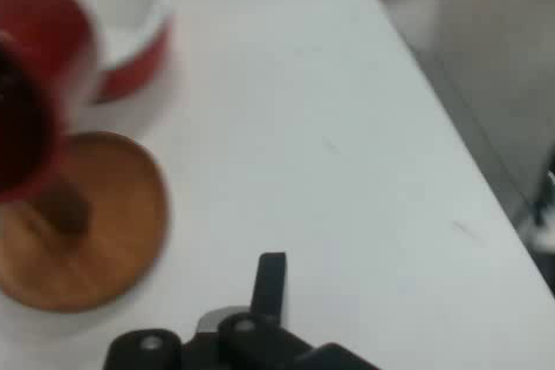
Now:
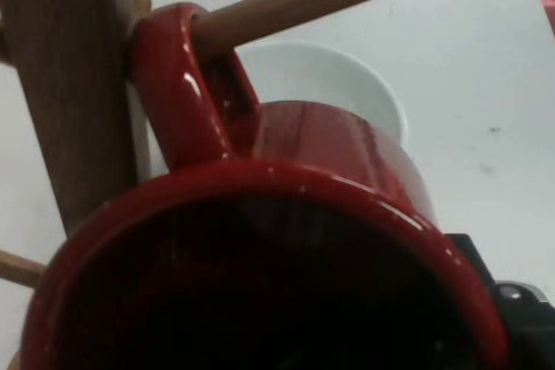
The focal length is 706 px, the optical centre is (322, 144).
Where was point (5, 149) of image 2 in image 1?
out of view
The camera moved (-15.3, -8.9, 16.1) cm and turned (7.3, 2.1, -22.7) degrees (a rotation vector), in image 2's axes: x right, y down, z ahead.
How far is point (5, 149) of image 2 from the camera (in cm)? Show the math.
In image 1: out of view, so can't triangulate
Estimated depth ≈ 48.7 cm
